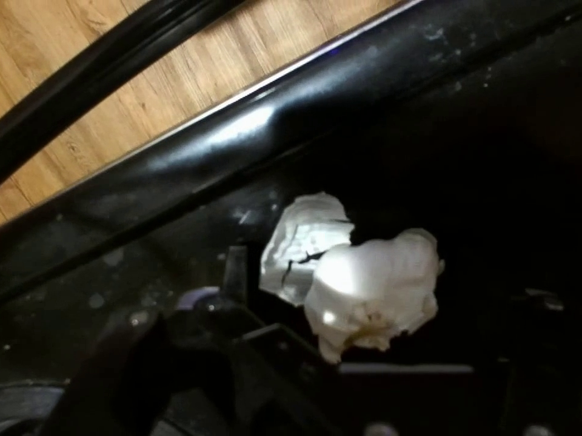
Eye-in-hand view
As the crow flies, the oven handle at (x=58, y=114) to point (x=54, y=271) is 3.7 in.
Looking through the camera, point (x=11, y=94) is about 40.0 in away.
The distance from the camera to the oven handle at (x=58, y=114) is 8.7 in.
